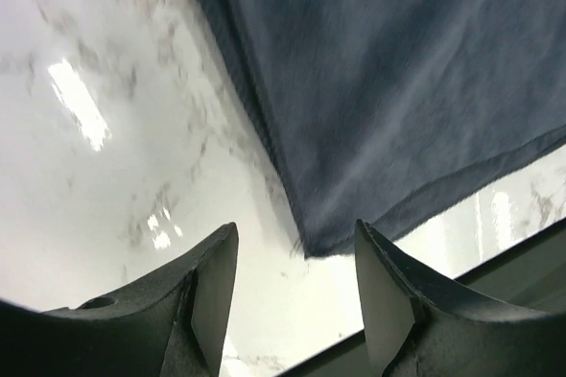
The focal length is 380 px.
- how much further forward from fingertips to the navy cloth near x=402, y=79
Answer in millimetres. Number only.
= 91
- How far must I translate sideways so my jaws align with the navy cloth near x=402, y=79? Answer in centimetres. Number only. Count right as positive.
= +6
